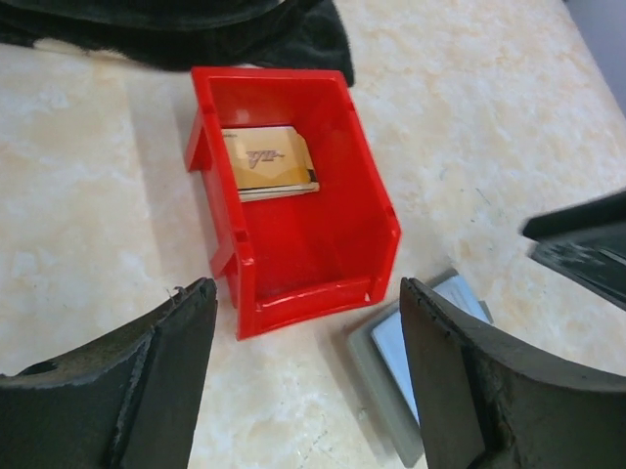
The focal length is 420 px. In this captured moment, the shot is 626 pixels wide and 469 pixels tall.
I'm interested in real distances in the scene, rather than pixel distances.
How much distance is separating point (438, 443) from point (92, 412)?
0.262ft

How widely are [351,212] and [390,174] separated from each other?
107 mm

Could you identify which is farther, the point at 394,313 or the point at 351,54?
the point at 351,54

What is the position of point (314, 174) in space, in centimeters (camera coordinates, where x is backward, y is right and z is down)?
(-36.5, 0.1, -5.2)

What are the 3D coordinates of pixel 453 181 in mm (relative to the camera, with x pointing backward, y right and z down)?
(-455, 150, -57)

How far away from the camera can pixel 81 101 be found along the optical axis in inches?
12.70

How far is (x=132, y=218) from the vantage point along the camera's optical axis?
30.6 centimetres

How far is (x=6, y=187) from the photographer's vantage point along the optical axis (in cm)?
28.0

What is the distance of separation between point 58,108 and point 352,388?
0.309m

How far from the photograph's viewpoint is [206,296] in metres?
0.134

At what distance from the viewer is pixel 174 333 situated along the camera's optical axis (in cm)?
10.4

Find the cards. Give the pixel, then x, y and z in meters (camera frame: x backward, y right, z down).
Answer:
(268,161), at (-0.347, -0.037, -0.060)

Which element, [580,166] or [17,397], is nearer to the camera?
[17,397]

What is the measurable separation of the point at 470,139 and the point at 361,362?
1.024ft

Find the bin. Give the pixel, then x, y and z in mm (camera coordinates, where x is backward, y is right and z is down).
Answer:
(375, 225), at (-313, 46, -7)

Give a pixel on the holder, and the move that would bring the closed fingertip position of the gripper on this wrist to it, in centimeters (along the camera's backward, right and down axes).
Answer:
[394, 357], offset (-16.7, 6.3, 7.2)

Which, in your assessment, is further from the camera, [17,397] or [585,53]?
[585,53]

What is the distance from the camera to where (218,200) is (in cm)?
28.5

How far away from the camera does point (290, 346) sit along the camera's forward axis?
320 millimetres

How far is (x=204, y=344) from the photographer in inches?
5.23
